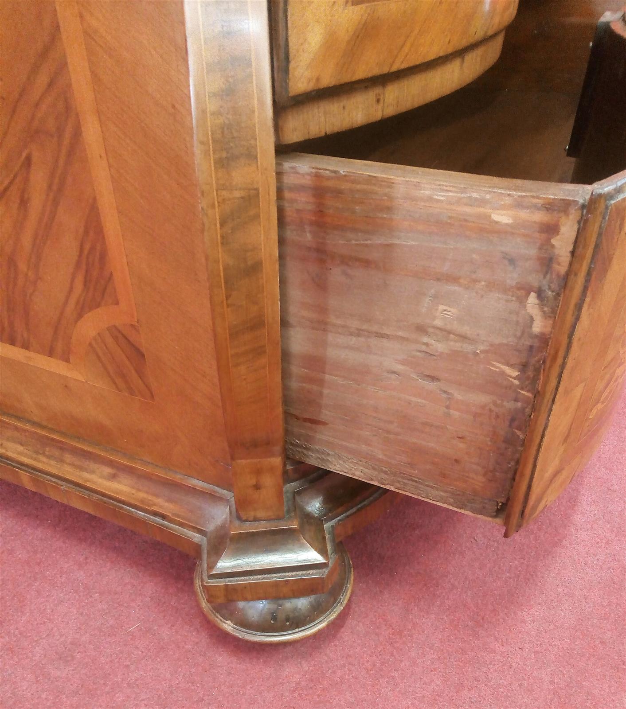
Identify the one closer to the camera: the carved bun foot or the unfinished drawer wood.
the unfinished drawer wood
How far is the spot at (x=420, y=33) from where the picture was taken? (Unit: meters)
0.600 m
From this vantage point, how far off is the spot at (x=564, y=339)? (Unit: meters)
0.551 m
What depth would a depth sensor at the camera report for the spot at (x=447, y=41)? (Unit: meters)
0.629 m
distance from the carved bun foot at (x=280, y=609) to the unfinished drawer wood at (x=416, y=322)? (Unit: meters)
0.292 m
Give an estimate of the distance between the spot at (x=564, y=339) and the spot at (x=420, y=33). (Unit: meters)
0.218 m
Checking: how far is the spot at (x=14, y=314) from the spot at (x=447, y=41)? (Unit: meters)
0.378 m
